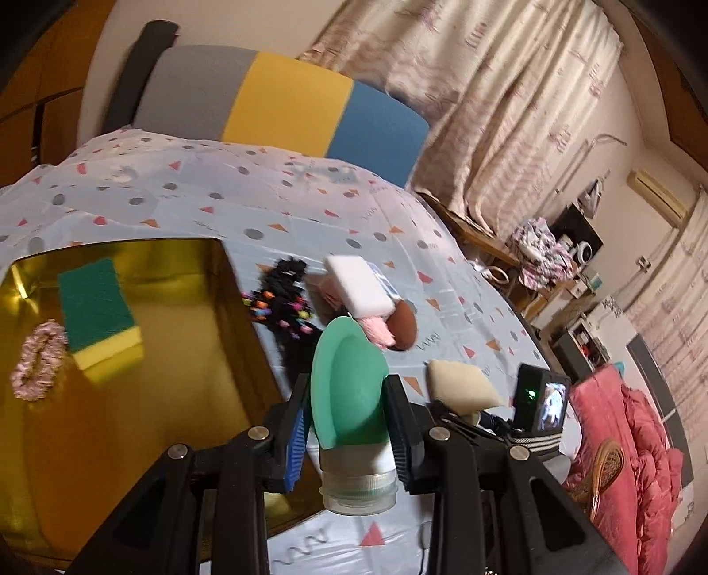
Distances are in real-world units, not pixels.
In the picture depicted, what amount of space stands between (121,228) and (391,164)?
97.0 centimetres

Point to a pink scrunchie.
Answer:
(38, 361)

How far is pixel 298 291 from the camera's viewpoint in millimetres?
321

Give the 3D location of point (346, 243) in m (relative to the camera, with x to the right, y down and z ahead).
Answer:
(-0.002, -0.123, 0.504)

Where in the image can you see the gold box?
[199, 354]

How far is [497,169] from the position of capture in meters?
1.068

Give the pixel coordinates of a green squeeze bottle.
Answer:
(348, 363)

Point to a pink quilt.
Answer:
[629, 442]

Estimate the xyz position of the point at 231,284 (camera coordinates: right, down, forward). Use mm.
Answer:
(-111, -23, 241)

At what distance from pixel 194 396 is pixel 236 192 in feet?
1.507

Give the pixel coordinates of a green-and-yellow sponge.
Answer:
(98,305)

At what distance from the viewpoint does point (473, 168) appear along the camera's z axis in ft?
3.508

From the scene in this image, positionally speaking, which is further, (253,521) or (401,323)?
(401,323)

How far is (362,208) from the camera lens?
63.8cm

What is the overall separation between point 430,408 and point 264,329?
0.699ft

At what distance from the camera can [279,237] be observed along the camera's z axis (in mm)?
415

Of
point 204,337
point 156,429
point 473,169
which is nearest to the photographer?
point 156,429

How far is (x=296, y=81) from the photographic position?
674 mm

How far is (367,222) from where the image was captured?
1.992ft

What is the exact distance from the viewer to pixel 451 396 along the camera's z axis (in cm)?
31.4

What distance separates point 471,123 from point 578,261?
1.755 meters

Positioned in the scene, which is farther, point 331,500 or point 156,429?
point 156,429
